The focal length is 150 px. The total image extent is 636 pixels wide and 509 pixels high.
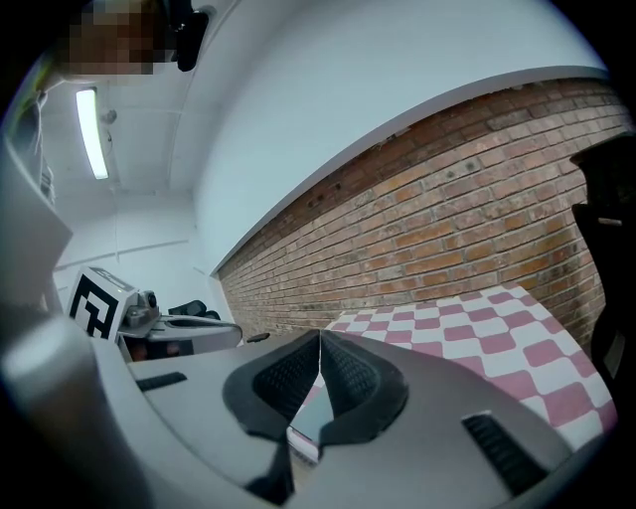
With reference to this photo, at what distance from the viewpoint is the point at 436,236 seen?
0.479 meters

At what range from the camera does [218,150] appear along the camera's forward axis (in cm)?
127.1

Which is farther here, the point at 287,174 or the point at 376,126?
the point at 287,174

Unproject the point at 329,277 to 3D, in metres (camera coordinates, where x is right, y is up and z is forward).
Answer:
(0.057, -0.128, 0.826)

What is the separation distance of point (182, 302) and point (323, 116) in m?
2.924

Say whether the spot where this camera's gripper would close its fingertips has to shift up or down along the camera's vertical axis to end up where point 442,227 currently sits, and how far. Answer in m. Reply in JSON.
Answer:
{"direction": "up", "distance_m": 0.156}

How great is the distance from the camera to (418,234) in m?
0.519

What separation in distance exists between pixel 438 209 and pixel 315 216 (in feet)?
1.910

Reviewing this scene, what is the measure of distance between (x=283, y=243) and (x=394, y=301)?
76.3 centimetres

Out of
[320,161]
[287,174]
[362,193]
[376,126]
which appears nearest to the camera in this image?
[376,126]

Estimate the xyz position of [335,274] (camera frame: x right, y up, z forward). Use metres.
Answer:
(0.087, -0.107, 0.799)

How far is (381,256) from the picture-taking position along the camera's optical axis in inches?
24.79

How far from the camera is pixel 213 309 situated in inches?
83.27

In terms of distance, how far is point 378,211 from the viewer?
60.3 centimetres

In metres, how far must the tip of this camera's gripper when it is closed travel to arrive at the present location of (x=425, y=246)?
0.589

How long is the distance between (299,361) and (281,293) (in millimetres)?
1132

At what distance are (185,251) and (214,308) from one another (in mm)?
1105

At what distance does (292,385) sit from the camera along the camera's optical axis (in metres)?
0.068

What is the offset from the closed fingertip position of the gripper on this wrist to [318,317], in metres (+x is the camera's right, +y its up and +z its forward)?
(0.003, -0.356, 0.832)

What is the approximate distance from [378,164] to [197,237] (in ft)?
9.662

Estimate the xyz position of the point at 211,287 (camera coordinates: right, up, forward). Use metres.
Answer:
(-1.822, -0.555, 2.192)

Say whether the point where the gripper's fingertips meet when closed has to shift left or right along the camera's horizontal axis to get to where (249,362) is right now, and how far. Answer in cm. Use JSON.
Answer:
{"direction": "left", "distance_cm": 2.5}

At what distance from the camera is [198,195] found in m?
1.971

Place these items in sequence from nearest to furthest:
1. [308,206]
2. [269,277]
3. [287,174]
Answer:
[287,174] < [308,206] < [269,277]

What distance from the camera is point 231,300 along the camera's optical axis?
6.818ft

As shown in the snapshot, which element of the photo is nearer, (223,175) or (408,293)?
(408,293)

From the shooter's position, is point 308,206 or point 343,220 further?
point 308,206
